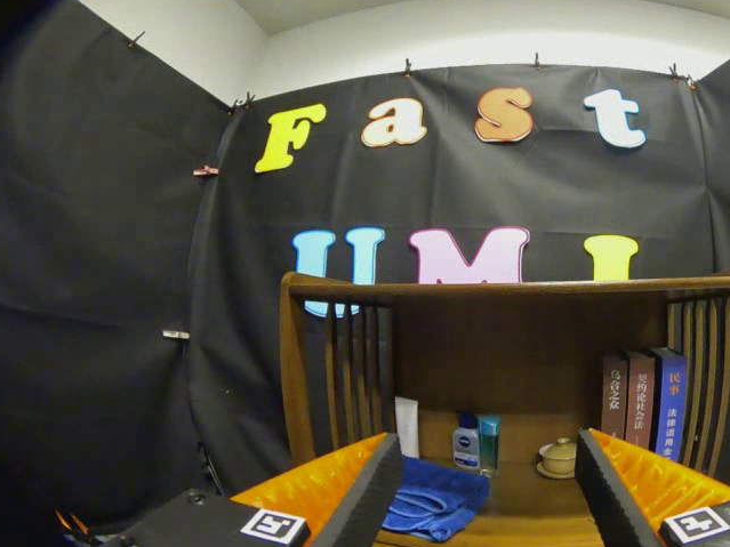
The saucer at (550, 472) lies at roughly 49 cm from the camera.
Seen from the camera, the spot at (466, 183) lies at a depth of 114 cm.
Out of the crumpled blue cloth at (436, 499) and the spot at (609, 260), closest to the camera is the crumpled blue cloth at (436, 499).
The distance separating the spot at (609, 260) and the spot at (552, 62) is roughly 111 cm.
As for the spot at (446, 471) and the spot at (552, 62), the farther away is the spot at (552, 62).
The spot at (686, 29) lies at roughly 101 cm from the camera.
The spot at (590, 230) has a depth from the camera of 95 cm.
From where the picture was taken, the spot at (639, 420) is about 38 cm away.
